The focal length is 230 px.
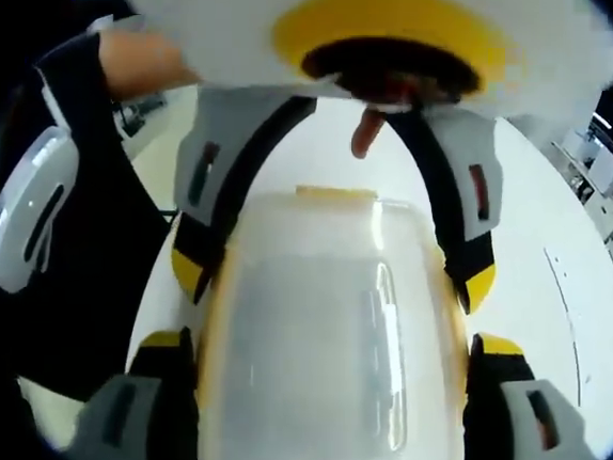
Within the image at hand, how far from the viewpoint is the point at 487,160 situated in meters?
0.066

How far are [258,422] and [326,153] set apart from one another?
1.185 feet

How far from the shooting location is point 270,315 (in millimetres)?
186

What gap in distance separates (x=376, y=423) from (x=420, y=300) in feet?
0.406

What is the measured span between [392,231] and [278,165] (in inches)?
7.42

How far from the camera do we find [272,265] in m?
0.219

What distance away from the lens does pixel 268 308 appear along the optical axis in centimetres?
19.0

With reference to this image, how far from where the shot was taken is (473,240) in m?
0.088

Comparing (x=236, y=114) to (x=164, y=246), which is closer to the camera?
(x=236, y=114)

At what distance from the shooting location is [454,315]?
10.5 centimetres

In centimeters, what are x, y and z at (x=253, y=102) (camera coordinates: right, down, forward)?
(-1.8, -4.2, 6.5)

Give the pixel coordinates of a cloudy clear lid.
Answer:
[328,353]

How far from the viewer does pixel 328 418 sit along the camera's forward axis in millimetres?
127

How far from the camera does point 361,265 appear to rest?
21.8 centimetres

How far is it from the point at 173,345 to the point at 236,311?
0.107 metres

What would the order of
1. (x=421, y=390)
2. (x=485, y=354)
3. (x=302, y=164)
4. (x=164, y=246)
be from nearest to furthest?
(x=485, y=354) → (x=421, y=390) → (x=164, y=246) → (x=302, y=164)

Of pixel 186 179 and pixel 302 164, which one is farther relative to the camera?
pixel 302 164

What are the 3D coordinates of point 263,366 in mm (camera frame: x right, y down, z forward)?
(-38, 110, 157)
